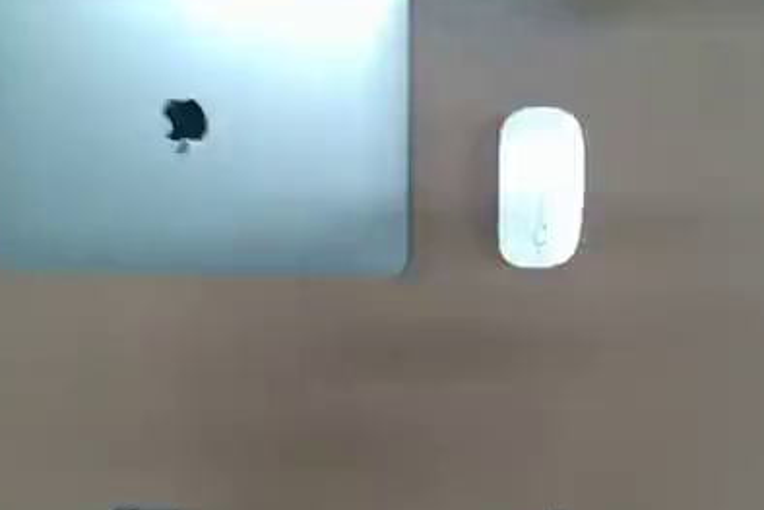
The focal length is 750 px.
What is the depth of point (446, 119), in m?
0.52
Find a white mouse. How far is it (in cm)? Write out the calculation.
Pixel: (540, 138)
Edge pixels: (541, 107), (541, 266)
Size in the image = 266 - 107 = 159 px
True size ≈ 11.1 cm
Distance from the camera = focal length · true size / size in the image = 750 · 11.1 / 159 = 52.4 cm
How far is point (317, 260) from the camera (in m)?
0.55
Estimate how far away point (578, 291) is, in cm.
55.6
